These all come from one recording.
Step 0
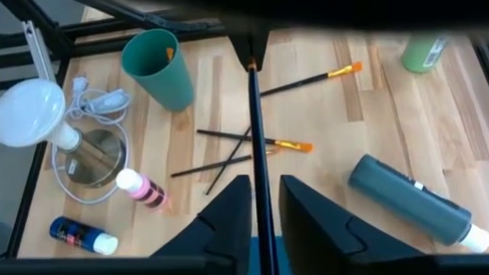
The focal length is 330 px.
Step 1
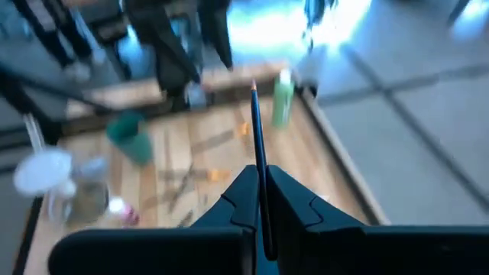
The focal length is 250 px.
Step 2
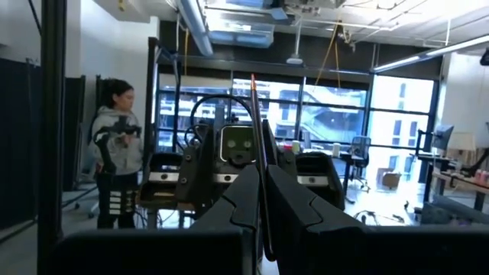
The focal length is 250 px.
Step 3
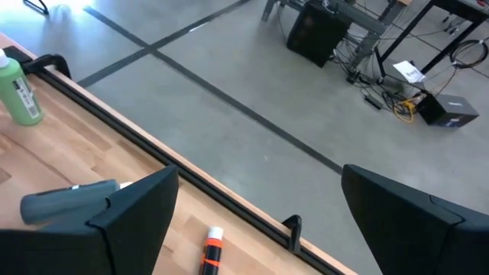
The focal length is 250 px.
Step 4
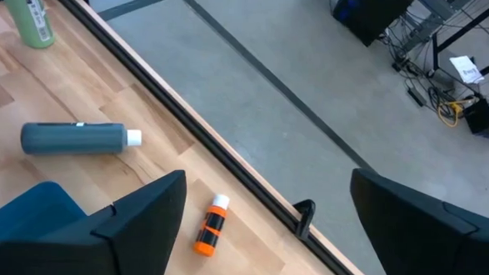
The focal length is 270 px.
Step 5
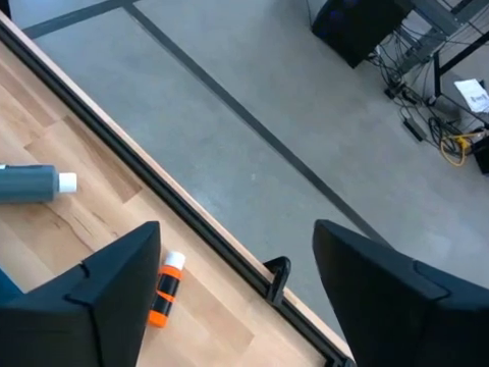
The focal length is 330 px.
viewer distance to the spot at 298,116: 210 centimeters
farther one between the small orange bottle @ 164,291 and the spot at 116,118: The spot at 116,118
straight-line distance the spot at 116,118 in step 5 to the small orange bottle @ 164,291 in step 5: 128 centimeters
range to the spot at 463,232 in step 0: 37 centimeters
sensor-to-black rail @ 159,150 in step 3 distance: 56 centimeters
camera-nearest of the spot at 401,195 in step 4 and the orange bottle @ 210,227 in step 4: The spot at 401,195 in step 4
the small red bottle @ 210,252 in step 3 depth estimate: 44 centimeters
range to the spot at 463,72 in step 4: 264 centimeters
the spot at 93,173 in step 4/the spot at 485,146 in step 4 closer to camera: The spot at 93,173 in step 4
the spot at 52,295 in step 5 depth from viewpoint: 6 centimeters
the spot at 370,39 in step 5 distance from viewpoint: 245 centimeters
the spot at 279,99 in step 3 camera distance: 219 centimeters
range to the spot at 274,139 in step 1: 69 centimeters
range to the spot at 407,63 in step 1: 229 centimeters
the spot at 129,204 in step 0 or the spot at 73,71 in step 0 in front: The spot at 129,204 in step 0
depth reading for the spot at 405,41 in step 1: 252 centimeters
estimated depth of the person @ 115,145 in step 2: 177 centimeters
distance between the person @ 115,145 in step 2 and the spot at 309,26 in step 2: 398 centimeters
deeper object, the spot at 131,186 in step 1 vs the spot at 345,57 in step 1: The spot at 345,57 in step 1
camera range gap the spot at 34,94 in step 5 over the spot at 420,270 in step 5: 43 centimeters
